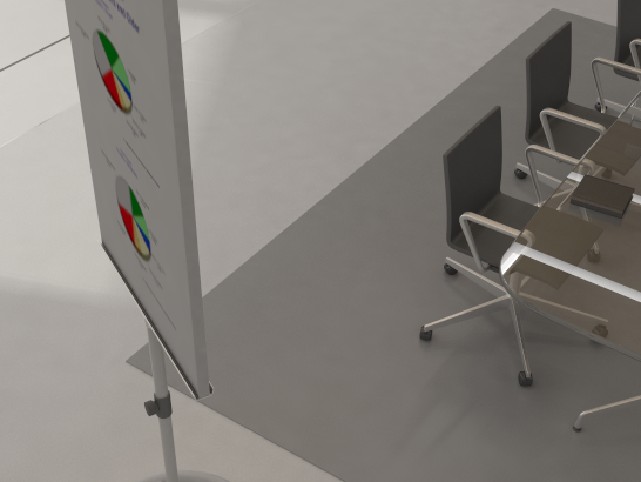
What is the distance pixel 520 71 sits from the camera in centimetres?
579

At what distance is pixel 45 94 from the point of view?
17.2 feet

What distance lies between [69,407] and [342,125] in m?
2.20

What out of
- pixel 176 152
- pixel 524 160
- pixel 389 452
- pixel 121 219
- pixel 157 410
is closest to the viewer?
pixel 176 152

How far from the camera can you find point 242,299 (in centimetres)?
425

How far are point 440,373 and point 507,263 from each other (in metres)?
0.77

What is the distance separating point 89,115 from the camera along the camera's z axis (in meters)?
2.55

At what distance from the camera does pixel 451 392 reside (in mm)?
3845

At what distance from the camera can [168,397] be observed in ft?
9.27

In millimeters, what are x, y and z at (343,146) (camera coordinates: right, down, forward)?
(115, -468, 5169)

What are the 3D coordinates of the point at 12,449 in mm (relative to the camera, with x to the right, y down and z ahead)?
(-1063, 720, 3627)

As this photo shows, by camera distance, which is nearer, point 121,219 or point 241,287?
point 121,219

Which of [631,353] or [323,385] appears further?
[323,385]

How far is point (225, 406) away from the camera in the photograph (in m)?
3.78

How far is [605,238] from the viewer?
11.2 ft

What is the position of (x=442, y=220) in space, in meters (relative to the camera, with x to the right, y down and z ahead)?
(0.55, -0.09, 4.69)

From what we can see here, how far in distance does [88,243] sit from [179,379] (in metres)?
0.94

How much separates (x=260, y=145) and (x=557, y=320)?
240cm

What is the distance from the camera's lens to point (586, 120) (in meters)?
4.15

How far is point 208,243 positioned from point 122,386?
2.91ft

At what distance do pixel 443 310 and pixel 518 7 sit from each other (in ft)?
9.58

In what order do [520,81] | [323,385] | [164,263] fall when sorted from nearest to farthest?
1. [164,263]
2. [323,385]
3. [520,81]
